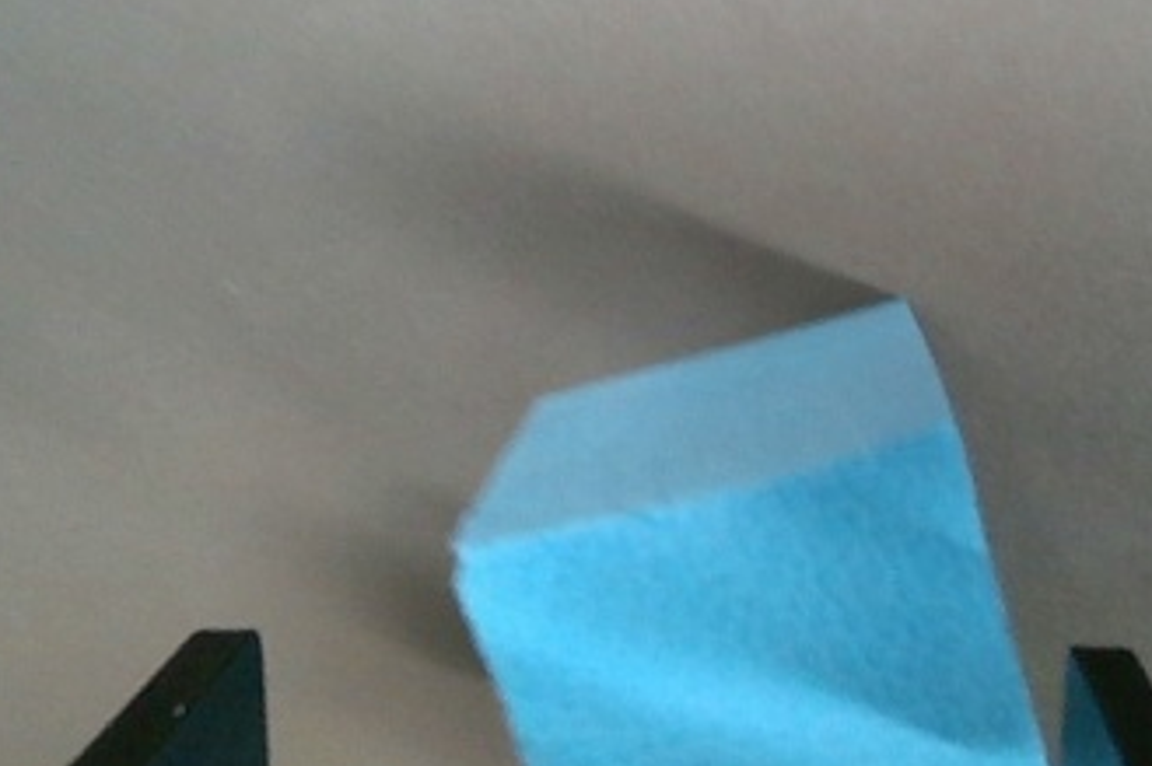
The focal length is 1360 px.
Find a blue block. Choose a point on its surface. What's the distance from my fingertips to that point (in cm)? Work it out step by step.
Where the fingertips would meet: pixel (664, 723), depth ≈ 16.4 cm
Blue block: pixel (726, 578), depth ≈ 14.4 cm
Ahead = object depth - fingertip depth = 14.4 - 16.4 = -2.0 cm
Right of the fingertips ≈ 0.8 cm
Down from the fingertips ≈ -2.3 cm
Distance = sqrt(ahead^2 + right^2 + down^2) = sqrt((-2.0)^2 + 0.8^2 + (-2.3)^2) = 3.2 cm
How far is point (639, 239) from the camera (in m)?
0.21
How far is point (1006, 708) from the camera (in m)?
0.15
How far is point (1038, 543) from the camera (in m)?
0.21
